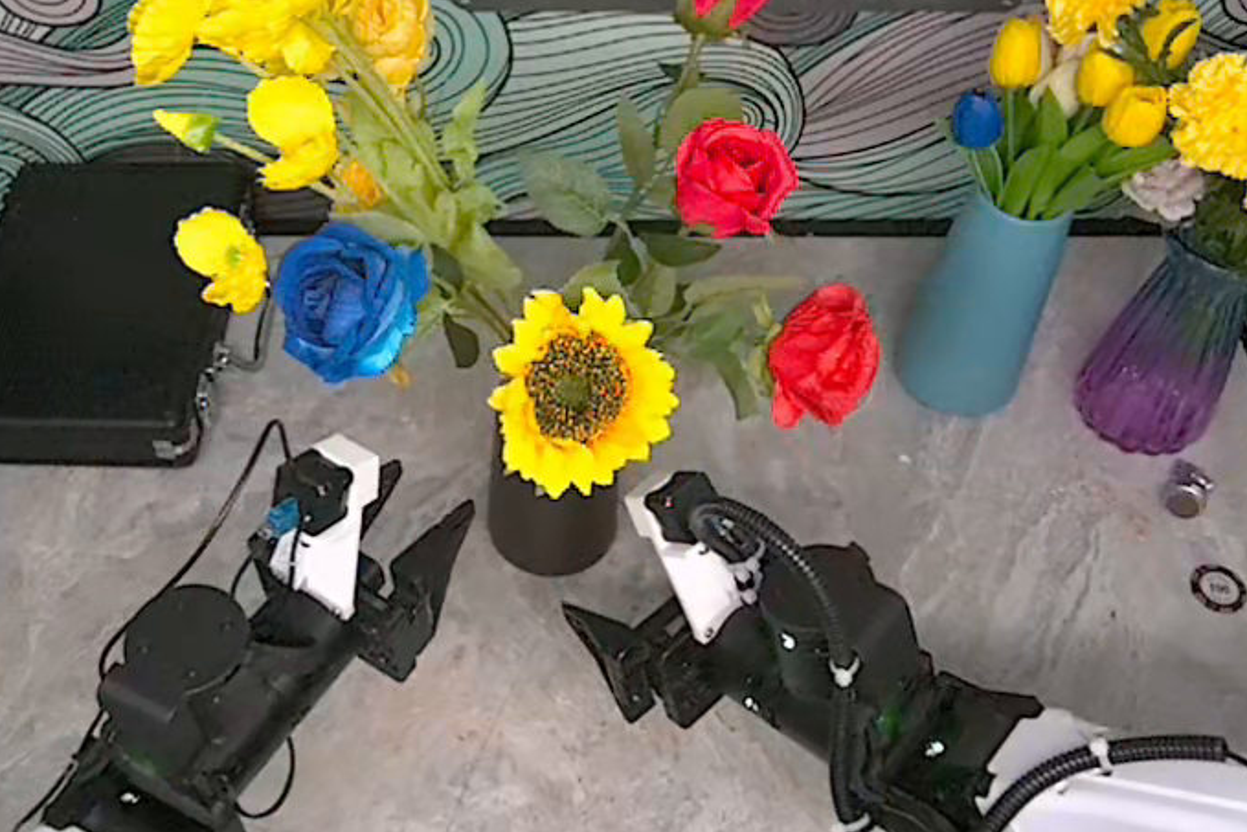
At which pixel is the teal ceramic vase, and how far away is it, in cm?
(972, 333), 102.4 cm
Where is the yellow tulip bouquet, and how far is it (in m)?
(1040, 134), 0.893 m
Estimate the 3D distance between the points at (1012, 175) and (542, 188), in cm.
39.9
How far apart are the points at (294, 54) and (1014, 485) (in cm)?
69.7
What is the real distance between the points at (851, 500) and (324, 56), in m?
0.604
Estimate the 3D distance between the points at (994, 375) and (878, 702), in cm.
50.8
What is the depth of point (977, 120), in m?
0.883
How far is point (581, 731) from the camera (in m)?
0.927
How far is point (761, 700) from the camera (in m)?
0.721
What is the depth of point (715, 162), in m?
0.624
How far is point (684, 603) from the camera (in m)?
0.736
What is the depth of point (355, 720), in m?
0.938
